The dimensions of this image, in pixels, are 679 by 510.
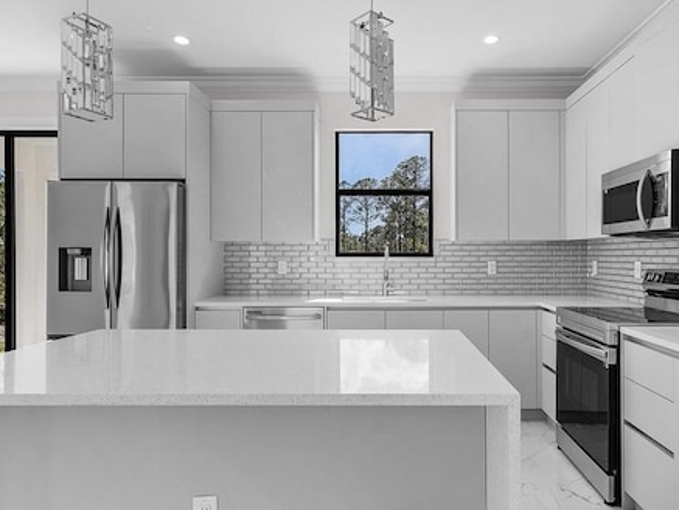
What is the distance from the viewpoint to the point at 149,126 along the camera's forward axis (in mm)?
4191

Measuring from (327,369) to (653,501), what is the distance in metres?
1.68

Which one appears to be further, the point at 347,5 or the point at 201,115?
the point at 201,115

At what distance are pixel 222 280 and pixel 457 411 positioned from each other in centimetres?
333

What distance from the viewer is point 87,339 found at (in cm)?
241

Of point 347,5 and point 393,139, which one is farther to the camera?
point 393,139

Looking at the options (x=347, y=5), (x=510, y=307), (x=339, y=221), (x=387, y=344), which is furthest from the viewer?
(x=339, y=221)

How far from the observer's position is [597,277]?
456cm

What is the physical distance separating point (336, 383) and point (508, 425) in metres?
0.46

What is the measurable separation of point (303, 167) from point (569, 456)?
2671mm

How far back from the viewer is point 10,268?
5065 millimetres

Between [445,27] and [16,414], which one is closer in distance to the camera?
[16,414]

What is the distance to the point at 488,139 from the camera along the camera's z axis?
4.48 m

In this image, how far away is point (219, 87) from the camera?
4864 mm

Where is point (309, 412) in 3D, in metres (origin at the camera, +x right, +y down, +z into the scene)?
(-0.09, 0.49, 1.86)

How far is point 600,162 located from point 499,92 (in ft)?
4.37

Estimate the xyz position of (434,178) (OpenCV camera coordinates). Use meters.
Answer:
(0.77, -0.63, 4.85)

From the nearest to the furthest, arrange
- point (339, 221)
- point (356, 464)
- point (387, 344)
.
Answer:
1. point (356, 464)
2. point (387, 344)
3. point (339, 221)

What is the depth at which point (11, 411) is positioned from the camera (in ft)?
6.19

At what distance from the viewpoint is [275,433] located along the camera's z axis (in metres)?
1.85

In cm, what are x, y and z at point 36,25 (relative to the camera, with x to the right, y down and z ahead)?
(-188, -143, 381)

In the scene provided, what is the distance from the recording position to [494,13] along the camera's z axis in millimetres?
3426

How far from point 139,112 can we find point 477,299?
2.76 meters
